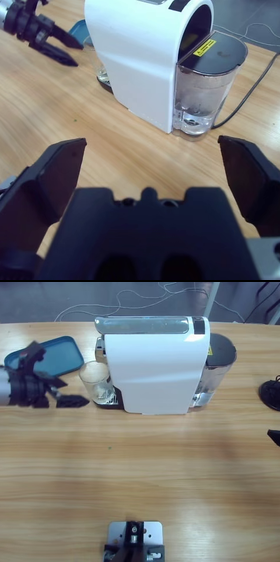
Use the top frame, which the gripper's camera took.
Operator: In this image, which is closer: pixel (275, 55) or pixel (234, 63)? Reply in plain English.
Robot: Comparing pixel (275, 55) with pixel (234, 63), the nearer to the camera is pixel (234, 63).
Operator: In this image, which is closer: pixel (123, 152) or pixel (62, 68)? Reply in plain English.
Robot: Comparing pixel (123, 152) with pixel (62, 68), the nearer to the camera is pixel (123, 152).
Operator: In this image, which is closer: the dark lid located at (220, 54) or pixel (174, 130)? Reply in plain English.
Robot: Comparing the dark lid located at (220, 54) with pixel (174, 130), the nearer to the camera is the dark lid located at (220, 54).
